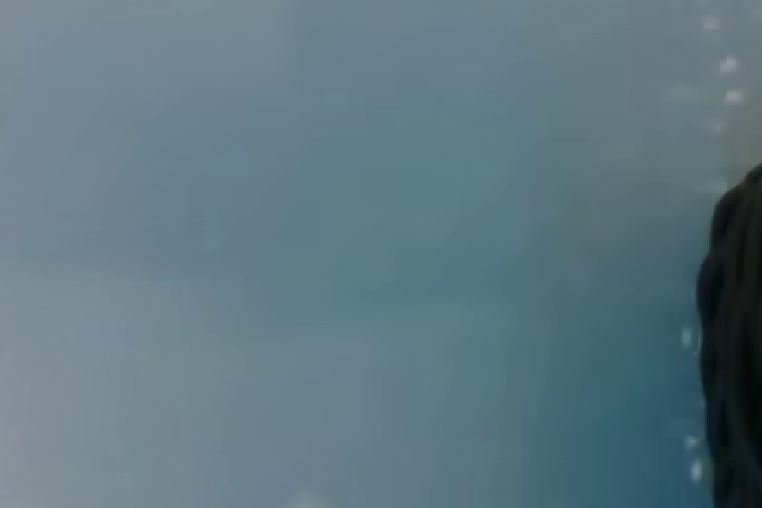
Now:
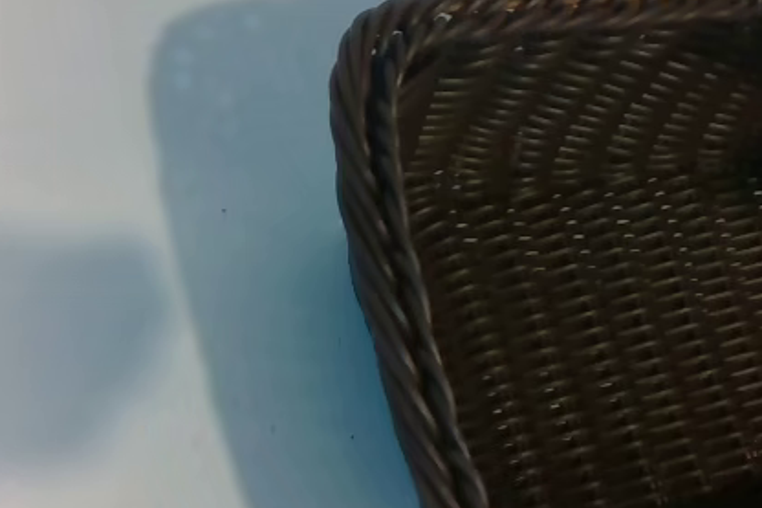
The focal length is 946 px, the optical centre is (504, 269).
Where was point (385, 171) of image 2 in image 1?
moved
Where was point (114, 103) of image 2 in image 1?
out of view
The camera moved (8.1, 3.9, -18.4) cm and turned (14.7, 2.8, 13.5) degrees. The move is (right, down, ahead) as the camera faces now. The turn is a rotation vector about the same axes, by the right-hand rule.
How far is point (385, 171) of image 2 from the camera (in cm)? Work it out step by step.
Match in image 1: it moved, so can't triangulate
Depth by eye ≈ 9.8 cm
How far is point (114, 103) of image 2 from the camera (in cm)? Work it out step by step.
Match in image 1: out of view, so can't triangulate
Depth by eye ≈ 11.8 cm
